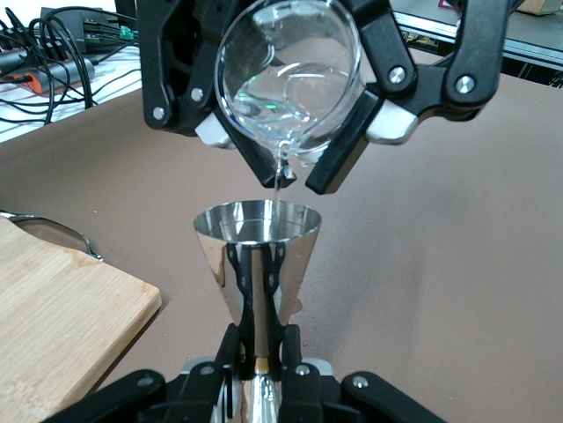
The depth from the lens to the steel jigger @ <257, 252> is 10.9 centimeters.
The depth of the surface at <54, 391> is 19.3 centimeters.
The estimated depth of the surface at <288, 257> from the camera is 11.5 centimeters.
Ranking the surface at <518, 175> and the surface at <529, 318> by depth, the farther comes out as the surface at <518, 175>.
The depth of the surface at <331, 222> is 36.6 centimeters.
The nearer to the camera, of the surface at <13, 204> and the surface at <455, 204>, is the surface at <13, 204>.
